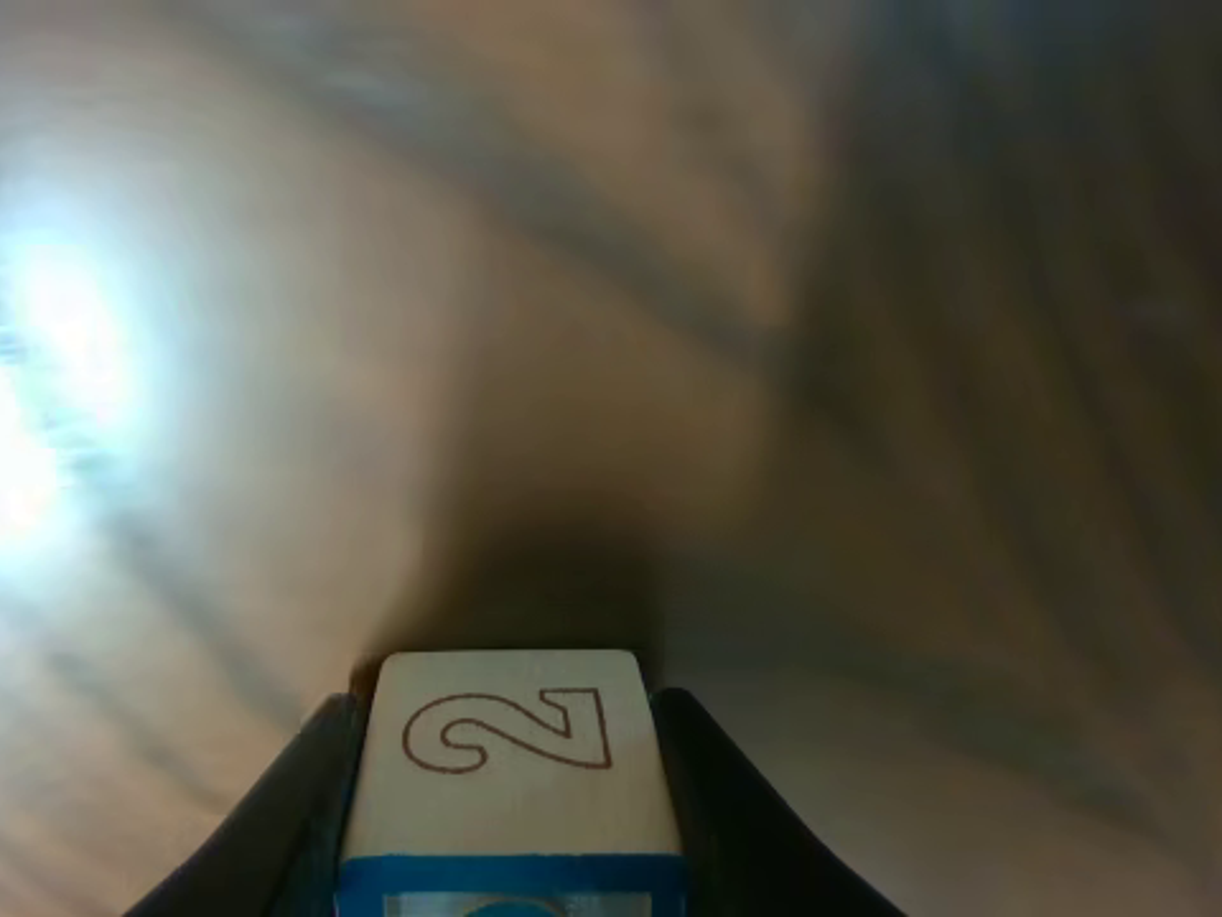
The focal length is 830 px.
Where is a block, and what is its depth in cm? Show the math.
Location: (512, 811)
Edges: (357, 783), (665, 783)
Size in the image = 665 − 357 = 308 px
Actual size ≈ 2.9 cm
Depth = focal length × actual size / size in the image = 830 × 2.9 / 308 = 7.8 cm
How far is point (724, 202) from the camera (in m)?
0.083
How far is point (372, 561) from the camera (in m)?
0.095
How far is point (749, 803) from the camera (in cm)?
6.7
